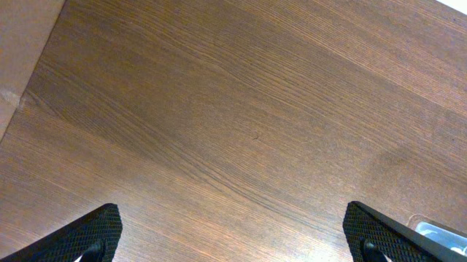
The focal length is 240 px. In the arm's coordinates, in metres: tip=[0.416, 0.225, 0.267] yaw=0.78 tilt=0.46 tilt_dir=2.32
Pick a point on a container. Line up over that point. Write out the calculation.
Container: at (438, 229)
Where the gripper would land: (230, 154)
Gap right in the picture ≈ 0.336 m
Gap up in the picture ≈ -0.117 m
Picture right, in the arm's axes = (cos(yaw), sin(yaw)) = (cos(0.78), sin(0.78)) = (0.711, 0.703)
Picture up, in the arm's axes = (-sin(yaw), cos(yaw)) = (-0.703, 0.711)
Move = gap right * picture right + gap up * picture up = 0.336 * (0.711, 0.703) + (-0.117) * (-0.703, 0.711) = (0.321, 0.153) m
Goal = tip + move = (0.416, 0.225) + (0.321, 0.153) = (0.737, 0.378) m
Distance to move = sqrt(0.321^2 + 0.153^2) = 0.356 m
Lined up before moving (within 0.02 m)? 0.356 >= 0.02, so no
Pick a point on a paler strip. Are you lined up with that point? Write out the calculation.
Paler strip: at (21, 44)
Where the gripper would land: (230, 154)
Gap right in the picture ≈ -0.305 m
Gap up in the picture ≈ 0.158 m
Picture right, in the arm's axes = (cos(yaw), sin(yaw)) = (cos(0.78), sin(0.78)) = (0.711, 0.703)
Picture up, in the arm's axes = (-sin(yaw), cos(yaw)) = (-0.703, 0.711)
Move = gap right * picture right + gap up * picture up = -0.305 * (0.711, 0.703) + 0.158 * (-0.703, 0.711) = (-0.328, -0.102) m
Goal = tip + move = (0.416, 0.225) + (-0.328, -0.102) = (0.088, 0.123) m
Distance to move = sqrt((-0.328)^2 + (-0.102)^2) = 0.343 m
Lined up (within 0.02 m)? 0.343 >= 0.02, so no
